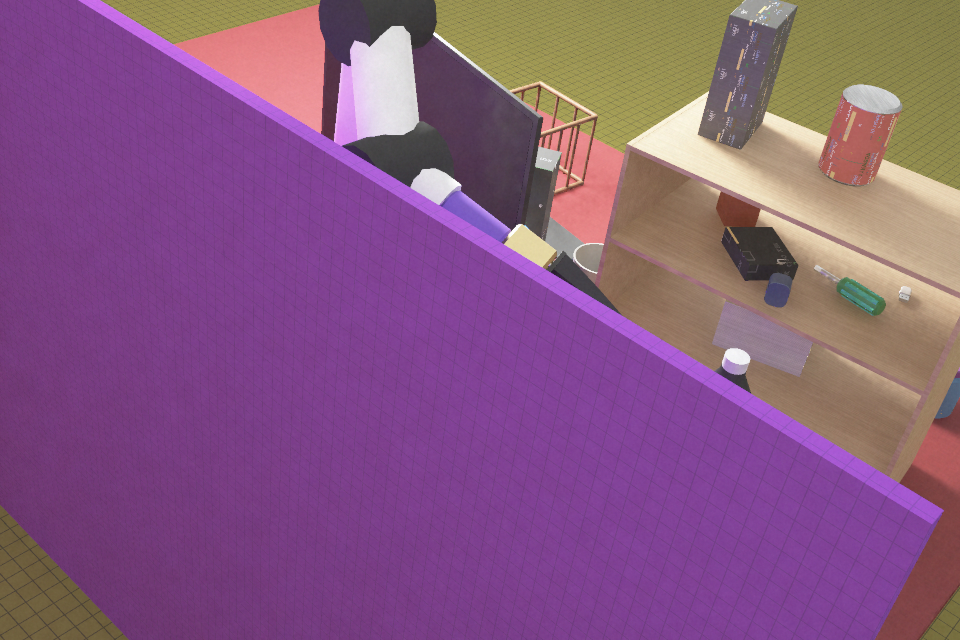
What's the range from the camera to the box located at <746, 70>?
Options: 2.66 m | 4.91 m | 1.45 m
1.45 m
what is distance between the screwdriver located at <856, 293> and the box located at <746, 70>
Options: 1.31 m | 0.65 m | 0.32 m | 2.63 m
0.32 m
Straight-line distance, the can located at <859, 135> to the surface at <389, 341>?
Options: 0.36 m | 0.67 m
0.67 m
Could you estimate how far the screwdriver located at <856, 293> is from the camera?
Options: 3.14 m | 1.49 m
1.49 m
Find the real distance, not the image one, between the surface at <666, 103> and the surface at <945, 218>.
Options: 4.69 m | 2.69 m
2.69 m
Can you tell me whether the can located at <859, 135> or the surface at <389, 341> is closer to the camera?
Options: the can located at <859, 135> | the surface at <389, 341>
the surface at <389, 341>
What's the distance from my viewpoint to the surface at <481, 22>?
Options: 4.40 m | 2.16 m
4.40 m
